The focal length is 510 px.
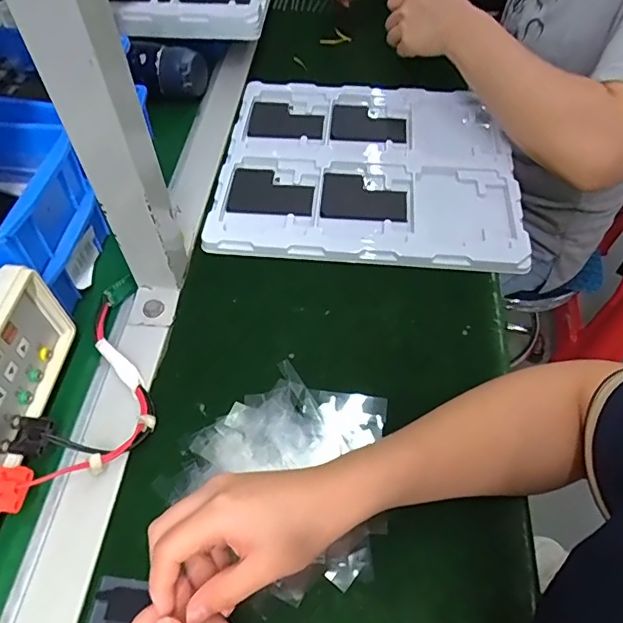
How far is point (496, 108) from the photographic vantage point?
52.6cm

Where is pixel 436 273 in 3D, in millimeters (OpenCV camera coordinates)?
(119, -36, 486)

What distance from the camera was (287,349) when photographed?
443mm

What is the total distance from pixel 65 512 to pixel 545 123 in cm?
53.0

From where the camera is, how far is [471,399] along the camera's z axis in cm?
35.6

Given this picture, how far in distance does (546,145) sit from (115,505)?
49.5cm

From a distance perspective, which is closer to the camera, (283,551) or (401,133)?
(283,551)

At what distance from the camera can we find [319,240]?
0.49 m

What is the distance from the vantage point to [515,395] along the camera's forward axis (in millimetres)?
347

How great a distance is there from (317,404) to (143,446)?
0.14 meters

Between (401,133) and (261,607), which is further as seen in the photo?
(401,133)

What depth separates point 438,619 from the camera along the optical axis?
33.1cm

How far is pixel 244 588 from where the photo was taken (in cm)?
28.2

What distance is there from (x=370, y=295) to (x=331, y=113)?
25.9 cm

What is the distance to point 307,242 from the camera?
19.34 inches

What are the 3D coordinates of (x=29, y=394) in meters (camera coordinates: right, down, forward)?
(-0.215, 0.063, 0.389)

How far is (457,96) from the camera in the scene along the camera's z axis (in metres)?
0.61

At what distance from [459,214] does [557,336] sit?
81.6 cm

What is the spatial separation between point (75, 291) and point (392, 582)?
35.1cm

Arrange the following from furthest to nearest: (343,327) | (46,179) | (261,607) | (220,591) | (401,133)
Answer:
1. (401,133)
2. (343,327)
3. (46,179)
4. (261,607)
5. (220,591)

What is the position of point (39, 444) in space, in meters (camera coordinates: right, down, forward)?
(-0.193, 0.094, 0.362)

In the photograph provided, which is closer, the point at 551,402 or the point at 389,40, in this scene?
the point at 551,402

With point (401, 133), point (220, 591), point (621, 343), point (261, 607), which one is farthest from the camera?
point (621, 343)
